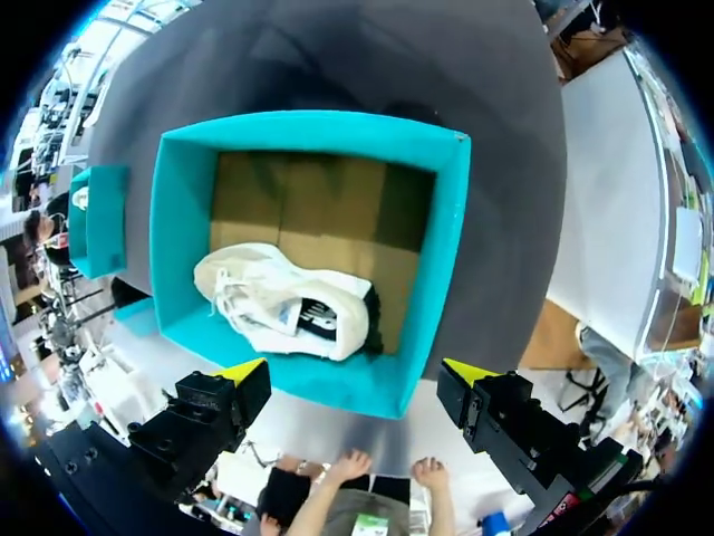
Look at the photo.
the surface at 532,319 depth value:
31.9 centimetres
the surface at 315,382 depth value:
26.8 centimetres
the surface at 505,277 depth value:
31.3 centimetres
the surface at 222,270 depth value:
28.4 centimetres
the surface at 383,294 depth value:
34.2 centimetres
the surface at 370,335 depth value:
35.8 centimetres
